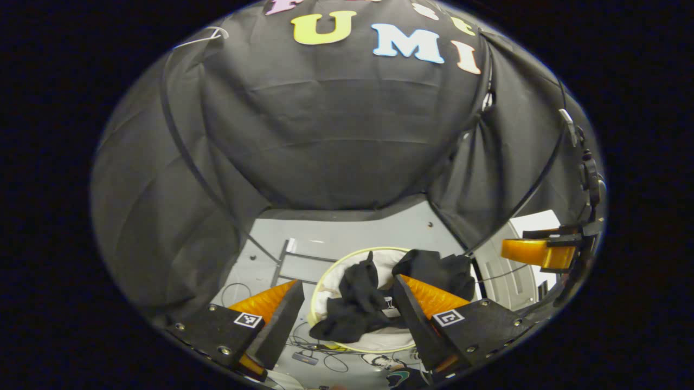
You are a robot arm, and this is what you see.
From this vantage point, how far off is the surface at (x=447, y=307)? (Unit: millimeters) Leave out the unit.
72
